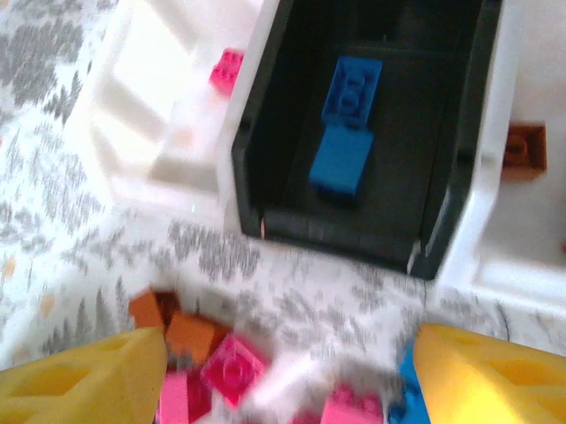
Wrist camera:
In this photo, which way should my eyes move to go from the orange-brown brick at 195,336 to the blue brick at 350,94, right or left?
right
Camera's view: is leftward or rightward the way to push the orange-brown brick at 195,336 so it ends up touching the blue brick at 350,94?
rightward
Measuring in pixels up from the bottom edge of the photo, is the blue brick at 350,94 at a greater height than the orange-brown brick at 195,336?
yes
